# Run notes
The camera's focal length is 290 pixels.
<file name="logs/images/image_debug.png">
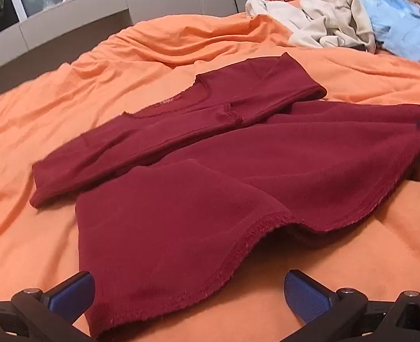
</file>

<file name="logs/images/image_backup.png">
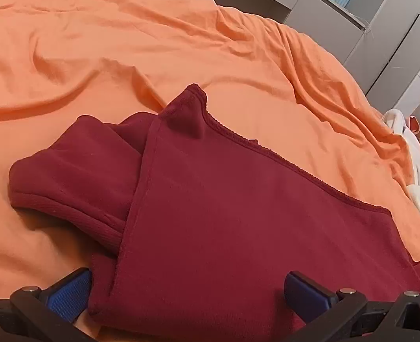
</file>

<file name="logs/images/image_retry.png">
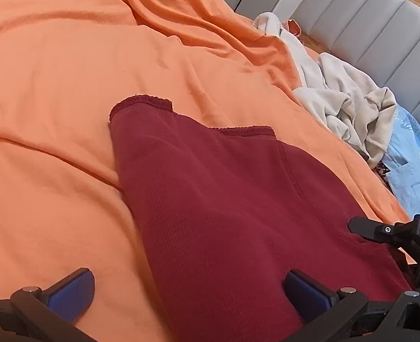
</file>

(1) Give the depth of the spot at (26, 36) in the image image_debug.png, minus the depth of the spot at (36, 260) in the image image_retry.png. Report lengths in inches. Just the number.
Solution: 50.0
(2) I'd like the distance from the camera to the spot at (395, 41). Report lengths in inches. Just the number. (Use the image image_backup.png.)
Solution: 60.2
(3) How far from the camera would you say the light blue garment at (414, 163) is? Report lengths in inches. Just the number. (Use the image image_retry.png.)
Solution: 20.8
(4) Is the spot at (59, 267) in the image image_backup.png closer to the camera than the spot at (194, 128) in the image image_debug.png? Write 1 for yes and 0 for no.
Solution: 1
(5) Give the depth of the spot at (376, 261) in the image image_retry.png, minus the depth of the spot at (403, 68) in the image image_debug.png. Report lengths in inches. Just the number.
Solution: -12.6
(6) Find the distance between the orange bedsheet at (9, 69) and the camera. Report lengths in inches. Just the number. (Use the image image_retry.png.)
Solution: 9.2
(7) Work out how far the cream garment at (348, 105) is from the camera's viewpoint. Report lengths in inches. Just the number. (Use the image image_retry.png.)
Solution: 23.5
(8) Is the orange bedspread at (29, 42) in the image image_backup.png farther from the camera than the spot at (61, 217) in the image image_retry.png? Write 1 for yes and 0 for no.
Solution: 1
